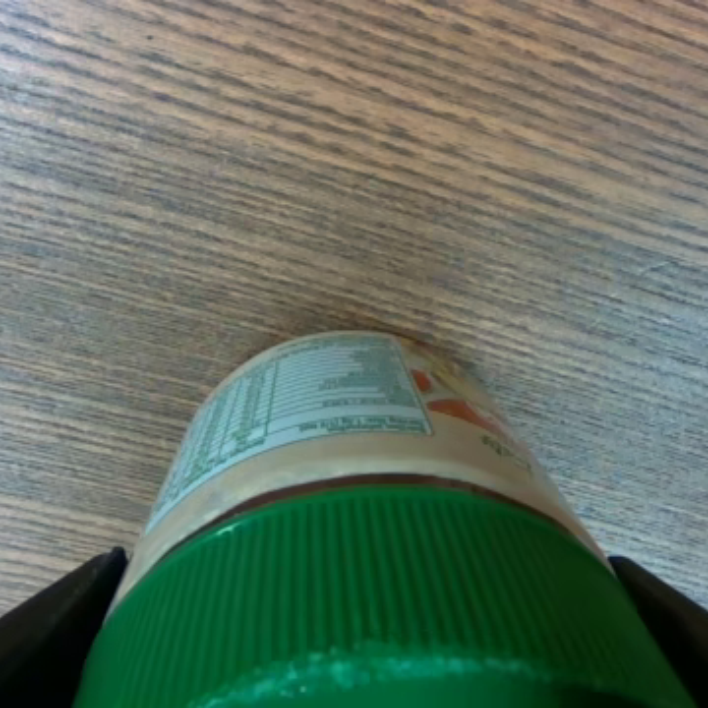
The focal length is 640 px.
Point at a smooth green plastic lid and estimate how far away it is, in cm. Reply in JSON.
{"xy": [366, 596], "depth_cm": 5.7}
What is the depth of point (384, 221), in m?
0.117
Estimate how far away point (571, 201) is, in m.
0.119
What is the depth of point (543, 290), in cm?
12.4
